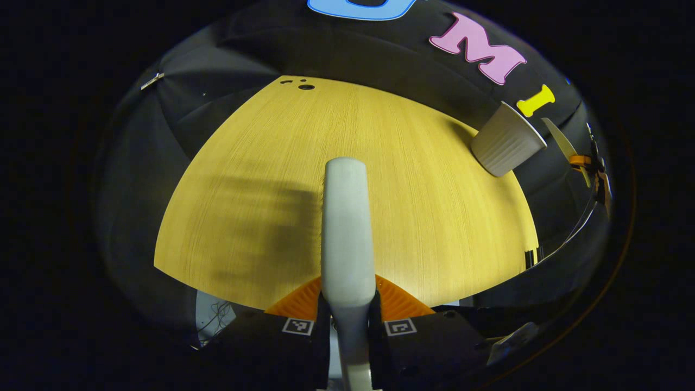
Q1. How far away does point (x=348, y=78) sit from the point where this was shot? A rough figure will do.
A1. approximately 0.50 m

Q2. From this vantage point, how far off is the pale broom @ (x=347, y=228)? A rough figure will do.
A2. approximately 0.12 m

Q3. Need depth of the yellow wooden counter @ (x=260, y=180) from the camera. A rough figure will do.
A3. approximately 0.24 m

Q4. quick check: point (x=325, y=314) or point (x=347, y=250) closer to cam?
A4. point (x=325, y=314)

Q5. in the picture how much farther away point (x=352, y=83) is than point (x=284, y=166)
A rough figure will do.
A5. approximately 0.25 m

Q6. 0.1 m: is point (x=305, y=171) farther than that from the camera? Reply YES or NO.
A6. YES

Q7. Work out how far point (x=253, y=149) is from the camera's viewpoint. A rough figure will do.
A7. approximately 0.27 m

